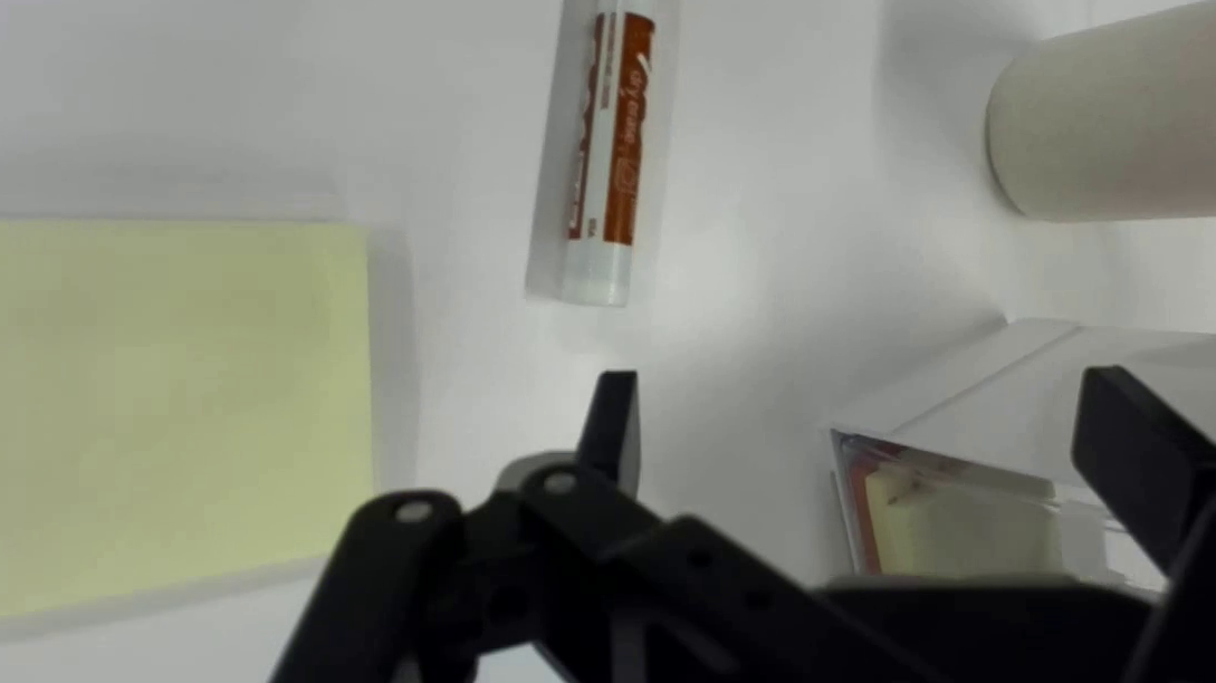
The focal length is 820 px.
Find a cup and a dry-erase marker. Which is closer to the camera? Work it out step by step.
Cup: at (1151, 115), depth ≈ 28.2 cm
Dry-erase marker: at (619, 109), depth ≈ 22.1 cm
Compare the depths: 22.1 < 28.2
Closer to the camera: dry-erase marker
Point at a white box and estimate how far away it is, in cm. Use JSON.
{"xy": [1024, 400], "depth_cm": 27.1}
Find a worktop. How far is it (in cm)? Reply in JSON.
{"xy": [805, 47], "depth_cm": 28.2}
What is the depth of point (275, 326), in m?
0.18
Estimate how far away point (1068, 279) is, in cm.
38.0
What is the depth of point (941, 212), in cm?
32.8
